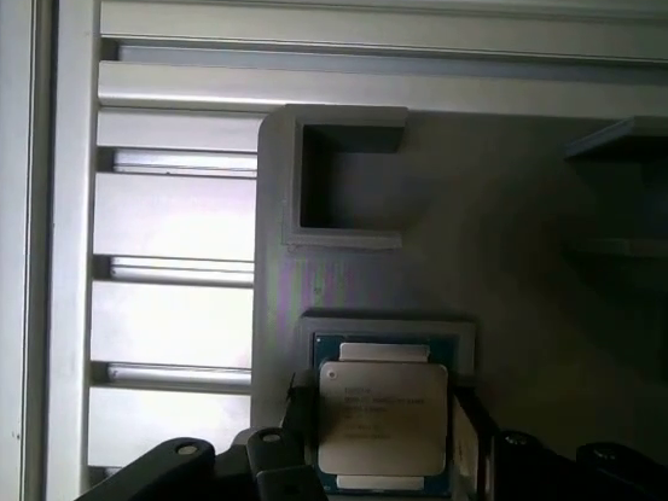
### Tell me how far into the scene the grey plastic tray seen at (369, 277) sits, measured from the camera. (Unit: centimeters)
16.7 cm

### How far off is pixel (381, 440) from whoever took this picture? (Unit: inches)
6.1 in

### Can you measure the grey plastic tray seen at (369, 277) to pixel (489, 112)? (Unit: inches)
2.9 in

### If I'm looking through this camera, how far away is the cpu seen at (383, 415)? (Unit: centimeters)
15.5 cm

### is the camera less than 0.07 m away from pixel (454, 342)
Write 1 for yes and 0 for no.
0

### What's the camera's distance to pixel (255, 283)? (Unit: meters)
0.168 m

